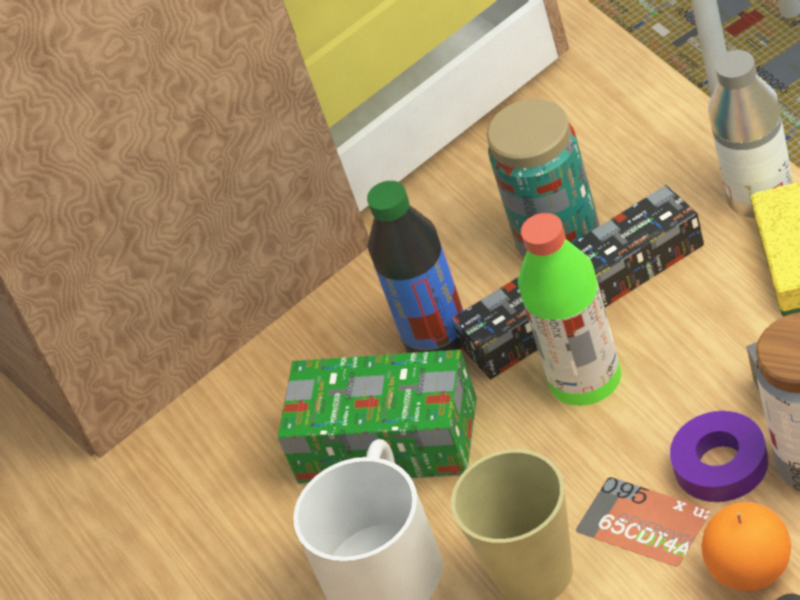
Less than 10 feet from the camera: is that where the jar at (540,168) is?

Yes.

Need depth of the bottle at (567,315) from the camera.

Approx. 6.0 feet.

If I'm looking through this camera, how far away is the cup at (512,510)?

Approx. 5.9 feet.

